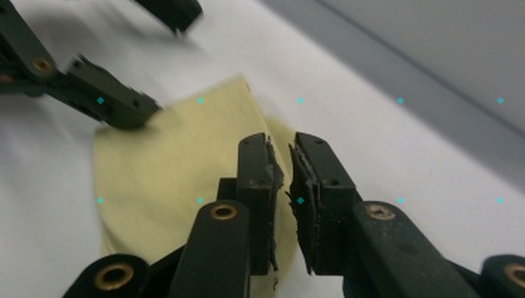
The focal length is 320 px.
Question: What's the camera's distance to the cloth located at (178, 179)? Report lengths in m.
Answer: The distance between the lens and the cloth located at (178, 179) is 0.134 m.

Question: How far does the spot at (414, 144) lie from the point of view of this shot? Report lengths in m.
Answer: From the lens, the spot at (414, 144) is about 0.161 m away.

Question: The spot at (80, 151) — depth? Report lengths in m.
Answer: The distance between the camera and the spot at (80, 151) comes out to 0.162 m.

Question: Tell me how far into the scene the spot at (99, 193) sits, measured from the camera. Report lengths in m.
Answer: By my estimate, the spot at (99, 193) is 0.147 m from the camera.

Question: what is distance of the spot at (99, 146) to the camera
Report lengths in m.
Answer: The spot at (99, 146) appears at a camera distance of 0.161 m.

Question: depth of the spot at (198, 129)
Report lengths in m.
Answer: The spot at (198, 129) lies at roughly 0.151 m from the camera.

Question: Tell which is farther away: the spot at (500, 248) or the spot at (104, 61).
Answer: Of the spot at (500, 248) and the spot at (104, 61), the one farther from the camera is the spot at (104, 61).

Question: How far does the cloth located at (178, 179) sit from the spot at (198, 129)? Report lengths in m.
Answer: The 3D distance between the spot at (198, 129) and the cloth located at (178, 179) comes to 0.028 m.

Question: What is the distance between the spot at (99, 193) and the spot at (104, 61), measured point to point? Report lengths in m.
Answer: Measured in 3D, the distance from the spot at (99, 193) to the spot at (104, 61) is 0.089 m.

